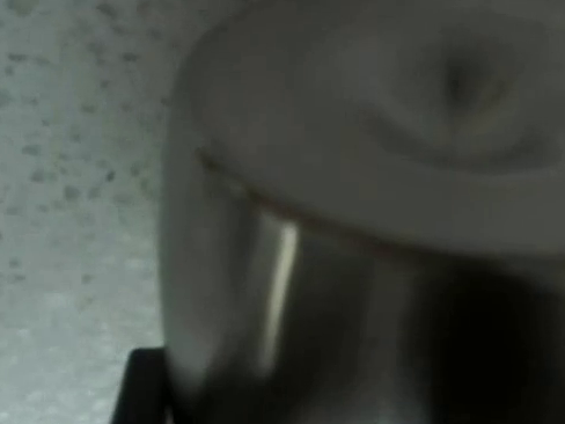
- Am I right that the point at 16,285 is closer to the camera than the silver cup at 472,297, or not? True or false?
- False
